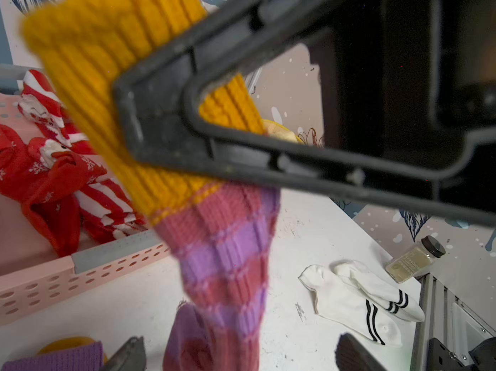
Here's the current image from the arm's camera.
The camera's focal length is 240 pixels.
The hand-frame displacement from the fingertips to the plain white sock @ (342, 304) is 18.0cm right, 23.4cm down and 23.4cm forward.
